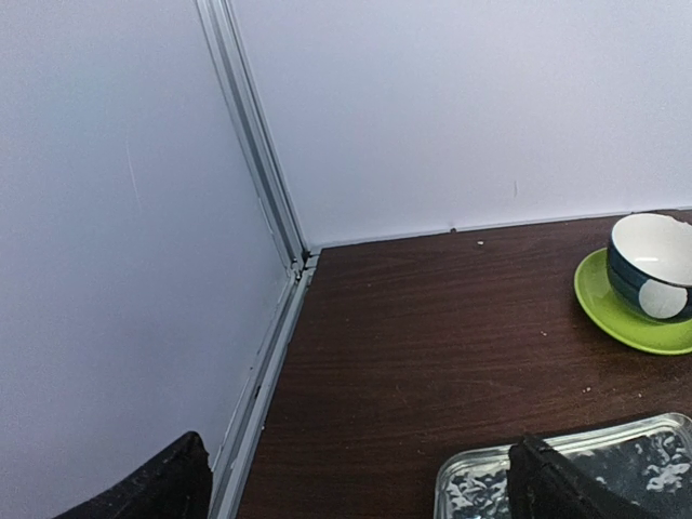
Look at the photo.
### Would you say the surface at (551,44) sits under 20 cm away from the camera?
No.

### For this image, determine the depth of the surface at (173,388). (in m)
0.249

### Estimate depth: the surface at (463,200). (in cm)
45.8

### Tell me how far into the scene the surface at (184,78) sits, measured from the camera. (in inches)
12.0

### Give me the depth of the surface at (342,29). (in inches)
14.1

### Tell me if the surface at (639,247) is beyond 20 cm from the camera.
Yes.

